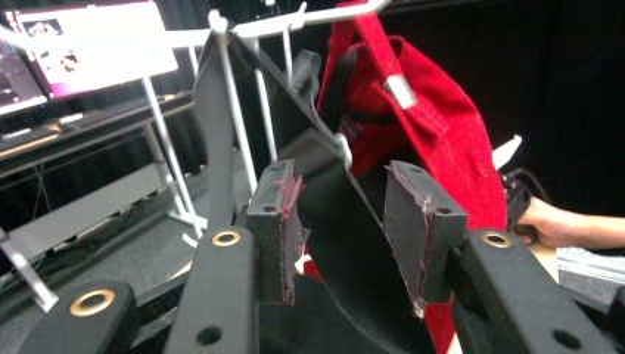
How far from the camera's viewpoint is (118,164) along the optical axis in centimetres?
204.3

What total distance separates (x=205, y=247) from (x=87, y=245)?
7.396ft

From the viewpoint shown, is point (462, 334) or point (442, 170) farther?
point (442, 170)

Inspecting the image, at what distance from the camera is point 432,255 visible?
0.078 metres

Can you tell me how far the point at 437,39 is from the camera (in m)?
1.203

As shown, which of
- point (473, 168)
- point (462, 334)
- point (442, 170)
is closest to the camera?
point (462, 334)

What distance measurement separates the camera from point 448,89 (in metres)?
0.266

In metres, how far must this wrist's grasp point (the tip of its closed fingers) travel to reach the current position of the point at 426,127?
0.112

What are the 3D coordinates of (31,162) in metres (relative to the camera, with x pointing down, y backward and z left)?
(-0.042, -0.919, 0.814)

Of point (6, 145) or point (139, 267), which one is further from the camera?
point (139, 267)

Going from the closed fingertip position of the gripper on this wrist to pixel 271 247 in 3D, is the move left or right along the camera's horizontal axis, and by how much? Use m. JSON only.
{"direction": "left", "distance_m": 0.019}

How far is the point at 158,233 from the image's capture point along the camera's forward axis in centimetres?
189.7

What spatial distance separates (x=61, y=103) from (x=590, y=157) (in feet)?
7.366

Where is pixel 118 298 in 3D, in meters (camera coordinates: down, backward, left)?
(0.022, -0.057, 0.035)

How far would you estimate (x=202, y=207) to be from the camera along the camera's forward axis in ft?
6.944

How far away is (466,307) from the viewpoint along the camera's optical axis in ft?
0.232

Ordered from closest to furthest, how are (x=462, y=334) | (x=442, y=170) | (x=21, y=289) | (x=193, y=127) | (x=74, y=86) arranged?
(x=462, y=334), (x=442, y=170), (x=74, y=86), (x=21, y=289), (x=193, y=127)

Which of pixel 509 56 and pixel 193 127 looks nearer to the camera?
pixel 509 56

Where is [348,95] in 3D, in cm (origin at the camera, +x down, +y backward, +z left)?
(-7.3, -28.2, -3.2)

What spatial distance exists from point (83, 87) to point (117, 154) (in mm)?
651

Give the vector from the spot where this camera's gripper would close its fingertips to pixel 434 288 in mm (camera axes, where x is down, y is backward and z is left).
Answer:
(21, 33, -21)

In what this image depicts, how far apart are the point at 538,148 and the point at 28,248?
2.140m

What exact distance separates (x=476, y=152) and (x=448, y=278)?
204 mm

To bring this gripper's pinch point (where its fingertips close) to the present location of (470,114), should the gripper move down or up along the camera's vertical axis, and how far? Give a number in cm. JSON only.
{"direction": "up", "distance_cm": 6.1}

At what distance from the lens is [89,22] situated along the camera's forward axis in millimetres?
1436

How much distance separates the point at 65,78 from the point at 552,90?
1.933m

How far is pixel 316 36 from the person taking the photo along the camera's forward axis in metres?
1.478
